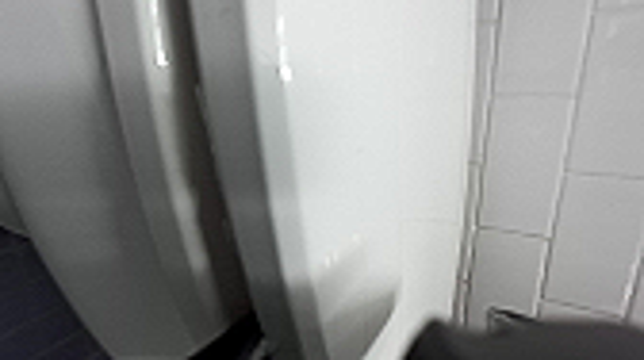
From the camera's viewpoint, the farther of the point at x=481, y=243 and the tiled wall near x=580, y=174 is the point at x=481, y=243.
